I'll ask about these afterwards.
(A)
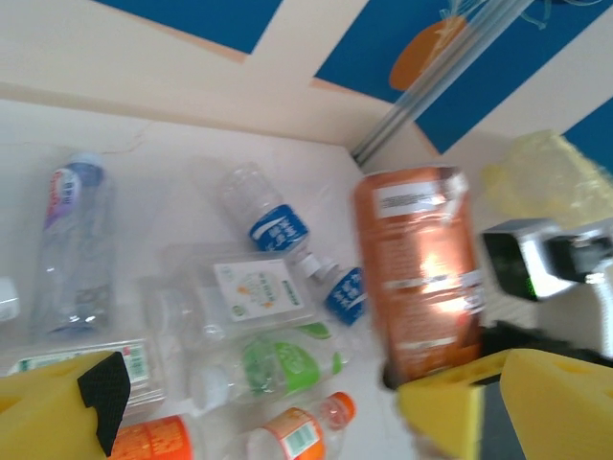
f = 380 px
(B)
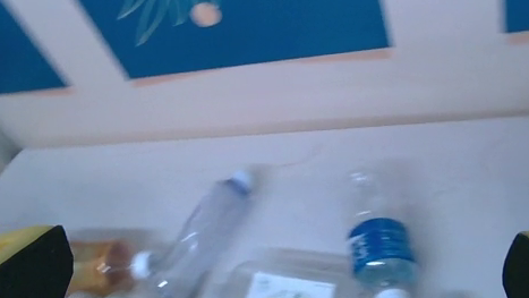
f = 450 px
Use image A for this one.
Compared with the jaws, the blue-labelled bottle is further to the left in the image.
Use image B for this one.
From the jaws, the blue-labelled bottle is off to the right as seen in the photo.
